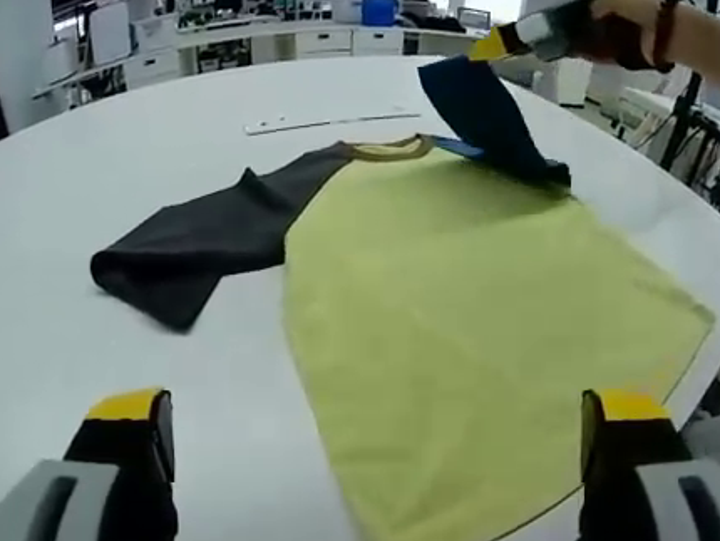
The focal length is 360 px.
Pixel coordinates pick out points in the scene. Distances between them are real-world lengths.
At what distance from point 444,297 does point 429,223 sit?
0.297 feet

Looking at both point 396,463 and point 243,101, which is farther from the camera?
point 243,101

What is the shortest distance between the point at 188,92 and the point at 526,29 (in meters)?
0.77

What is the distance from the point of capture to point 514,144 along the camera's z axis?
14.28 inches

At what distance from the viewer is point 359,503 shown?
152mm

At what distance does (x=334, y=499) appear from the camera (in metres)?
0.15

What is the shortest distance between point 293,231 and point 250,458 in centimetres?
19.3

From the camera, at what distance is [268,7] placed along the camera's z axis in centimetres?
435.6

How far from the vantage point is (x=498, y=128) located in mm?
352

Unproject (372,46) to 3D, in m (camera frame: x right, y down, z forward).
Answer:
(0.077, -1.576, 2.132)

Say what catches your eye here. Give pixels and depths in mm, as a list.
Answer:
- blue sleeve (488,119): 348 mm
- shirt (474,305): 250 mm

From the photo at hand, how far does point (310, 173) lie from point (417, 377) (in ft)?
0.87

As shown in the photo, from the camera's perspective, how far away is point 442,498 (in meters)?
0.15

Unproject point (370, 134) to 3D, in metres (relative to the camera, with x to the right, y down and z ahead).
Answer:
(0.015, -0.195, 0.483)

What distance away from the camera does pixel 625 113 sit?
2111mm

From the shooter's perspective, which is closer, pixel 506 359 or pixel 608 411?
pixel 608 411

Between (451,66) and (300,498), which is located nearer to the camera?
(300,498)

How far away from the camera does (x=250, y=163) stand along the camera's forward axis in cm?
41.1
